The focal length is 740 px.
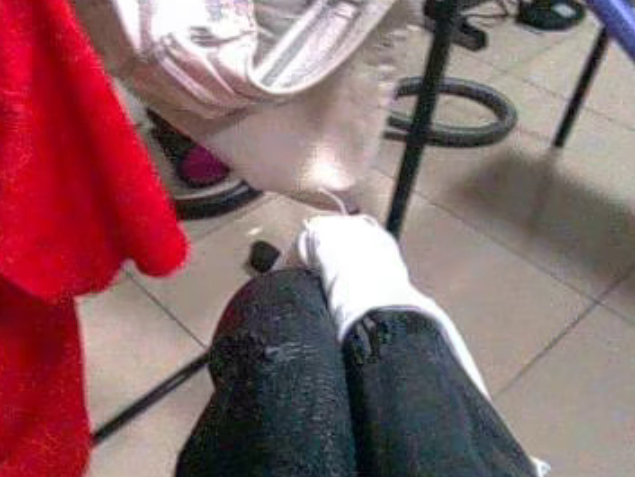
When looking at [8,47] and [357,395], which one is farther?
[8,47]

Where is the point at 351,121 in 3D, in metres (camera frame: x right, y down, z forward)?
(0.033, -0.116, 0.735)

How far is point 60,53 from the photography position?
0.36 m

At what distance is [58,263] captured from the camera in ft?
1.44

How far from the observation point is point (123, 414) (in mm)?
981

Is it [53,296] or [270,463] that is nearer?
[270,463]

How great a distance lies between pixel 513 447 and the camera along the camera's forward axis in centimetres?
6.8

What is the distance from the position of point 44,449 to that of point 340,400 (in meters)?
0.70

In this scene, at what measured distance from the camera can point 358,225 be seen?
99 mm

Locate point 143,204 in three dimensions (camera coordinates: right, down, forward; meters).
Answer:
(-0.101, -0.019, 0.418)

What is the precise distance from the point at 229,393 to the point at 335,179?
0.70 meters

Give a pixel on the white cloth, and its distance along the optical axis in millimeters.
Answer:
(349, 263), 89 millimeters

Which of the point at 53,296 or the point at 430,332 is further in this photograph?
the point at 53,296

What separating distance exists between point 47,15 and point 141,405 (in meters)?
0.74

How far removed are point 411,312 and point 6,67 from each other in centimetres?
33.6

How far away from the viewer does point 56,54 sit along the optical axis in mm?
361

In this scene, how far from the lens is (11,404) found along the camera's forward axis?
23.89 inches

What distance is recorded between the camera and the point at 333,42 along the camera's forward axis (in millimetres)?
575
